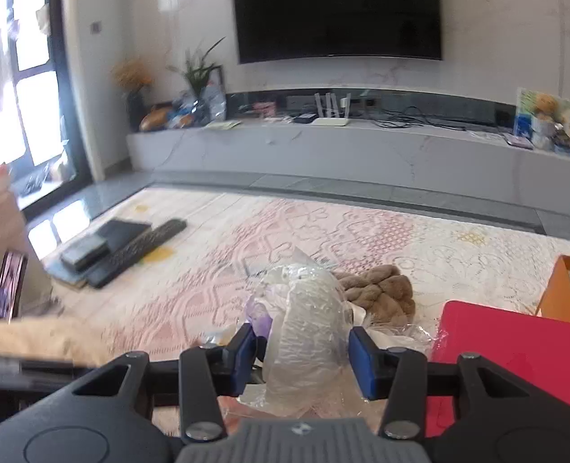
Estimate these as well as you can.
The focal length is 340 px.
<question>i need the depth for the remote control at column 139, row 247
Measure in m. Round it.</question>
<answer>0.5 m</answer>
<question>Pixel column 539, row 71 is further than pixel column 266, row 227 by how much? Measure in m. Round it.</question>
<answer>0.7 m</answer>
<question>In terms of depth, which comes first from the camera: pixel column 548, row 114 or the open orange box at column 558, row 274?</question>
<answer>the open orange box at column 558, row 274</answer>
